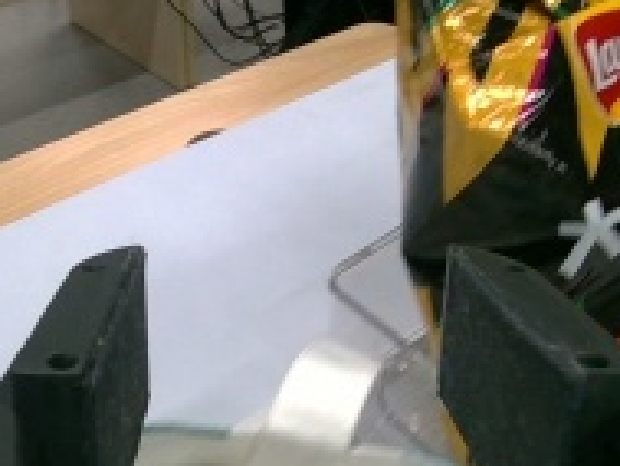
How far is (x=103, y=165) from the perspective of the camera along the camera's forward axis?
1.557 feet

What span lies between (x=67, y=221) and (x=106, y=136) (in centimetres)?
12.2

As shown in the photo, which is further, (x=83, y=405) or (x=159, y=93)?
(x=159, y=93)

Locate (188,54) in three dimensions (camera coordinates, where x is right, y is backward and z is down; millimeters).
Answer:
(-298, -1719, -431)

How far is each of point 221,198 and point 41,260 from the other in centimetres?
11.1

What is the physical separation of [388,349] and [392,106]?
22.9 cm

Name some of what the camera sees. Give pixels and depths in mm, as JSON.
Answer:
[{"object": "chip bag", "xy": [595, 116], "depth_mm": 215}]

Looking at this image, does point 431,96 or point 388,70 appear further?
point 388,70

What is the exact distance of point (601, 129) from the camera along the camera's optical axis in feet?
0.71

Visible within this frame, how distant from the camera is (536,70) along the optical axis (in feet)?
0.68

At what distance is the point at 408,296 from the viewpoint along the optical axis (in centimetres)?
36.7

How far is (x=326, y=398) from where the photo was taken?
0.20m

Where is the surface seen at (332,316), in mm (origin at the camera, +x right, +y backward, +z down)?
(10, -353, 41)

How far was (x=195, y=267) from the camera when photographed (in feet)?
1.23

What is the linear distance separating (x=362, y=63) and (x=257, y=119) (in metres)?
0.15

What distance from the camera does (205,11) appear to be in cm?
180.5

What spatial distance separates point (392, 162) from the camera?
1.516ft

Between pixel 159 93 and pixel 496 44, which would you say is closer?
pixel 496 44
